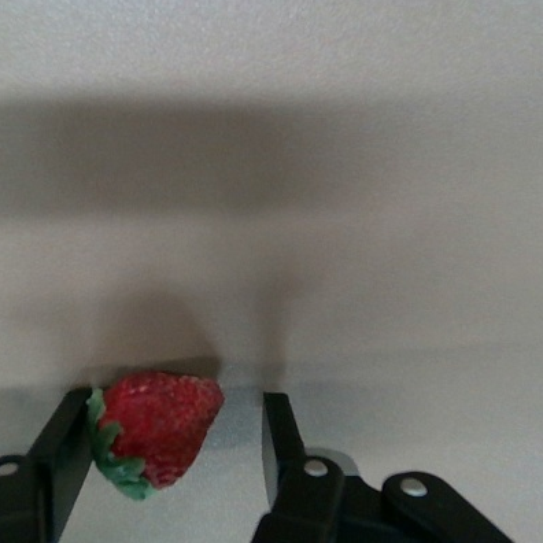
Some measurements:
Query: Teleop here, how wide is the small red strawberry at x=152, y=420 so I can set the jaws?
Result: Roughly 3.2 centimetres.
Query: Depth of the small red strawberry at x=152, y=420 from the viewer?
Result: Close to 13.1 centimetres.
